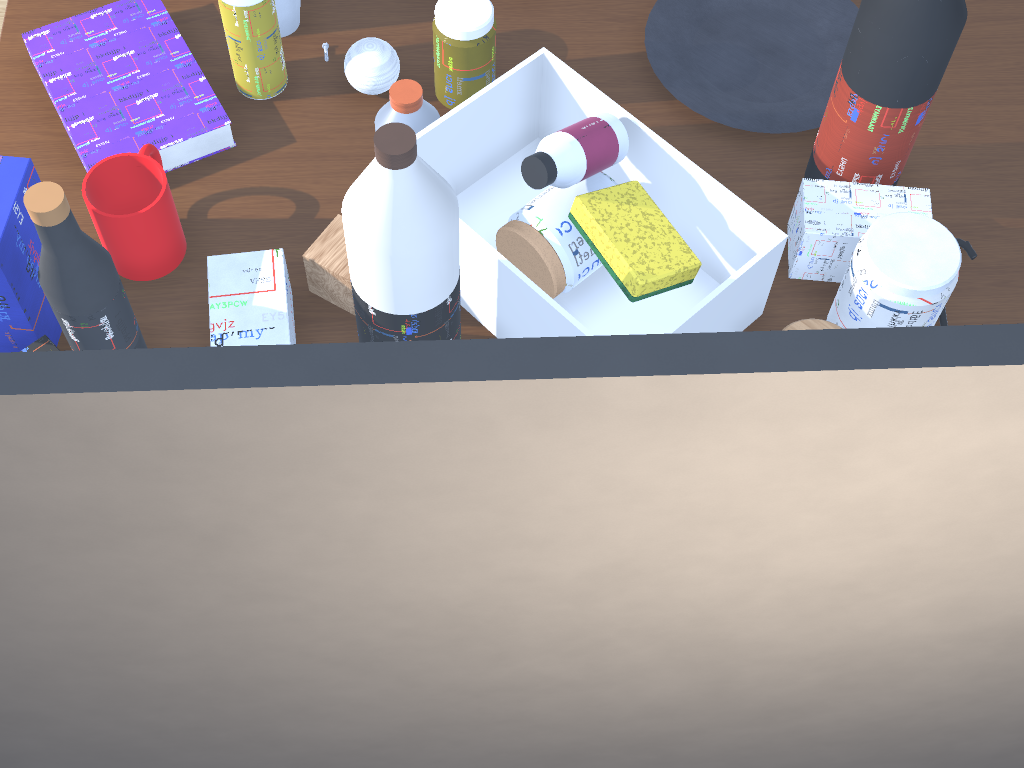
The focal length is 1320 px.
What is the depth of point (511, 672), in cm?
83.9
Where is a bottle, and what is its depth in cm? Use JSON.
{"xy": [79, 277], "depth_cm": 104.5}
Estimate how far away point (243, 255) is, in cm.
116.7
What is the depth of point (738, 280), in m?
1.11
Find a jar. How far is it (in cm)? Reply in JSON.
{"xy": [463, 49], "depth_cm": 127.0}
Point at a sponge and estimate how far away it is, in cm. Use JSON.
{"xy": [634, 240], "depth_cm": 112.9}
